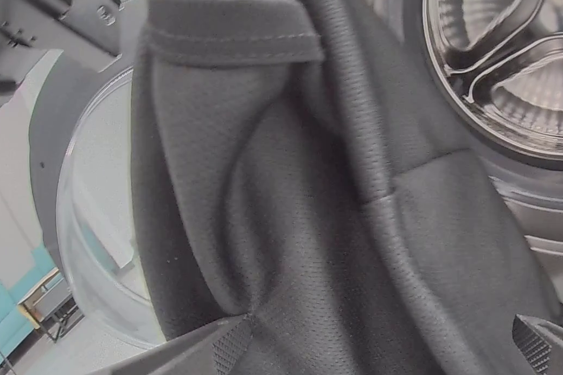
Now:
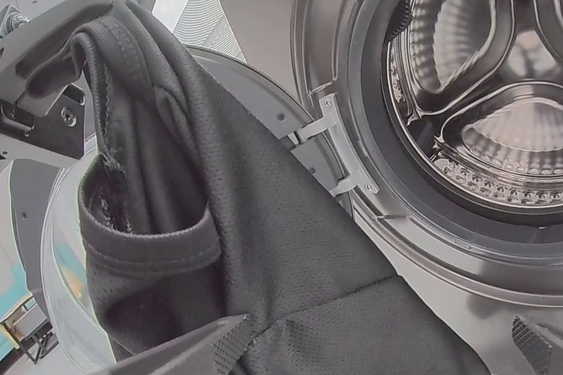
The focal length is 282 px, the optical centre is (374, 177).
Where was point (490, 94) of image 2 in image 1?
[521, 50]
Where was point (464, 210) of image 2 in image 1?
[502, 156]
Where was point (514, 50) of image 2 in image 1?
[546, 6]
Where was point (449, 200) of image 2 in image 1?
[485, 146]
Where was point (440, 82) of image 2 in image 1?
[469, 40]
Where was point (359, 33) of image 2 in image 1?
out of view
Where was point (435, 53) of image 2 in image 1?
[464, 11]
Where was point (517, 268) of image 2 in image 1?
[556, 215]
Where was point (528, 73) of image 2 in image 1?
[560, 29]
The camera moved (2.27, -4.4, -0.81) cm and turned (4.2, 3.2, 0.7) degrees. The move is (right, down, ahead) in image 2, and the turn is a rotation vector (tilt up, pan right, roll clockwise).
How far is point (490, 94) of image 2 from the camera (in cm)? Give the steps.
In image 1: (521, 50)
Lens distortion: too large to triangulate
Depth: about 48.0 cm
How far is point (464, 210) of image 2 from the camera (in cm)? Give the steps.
In image 1: (502, 156)
Lens distortion: too large to triangulate
Depth: about 33.5 cm
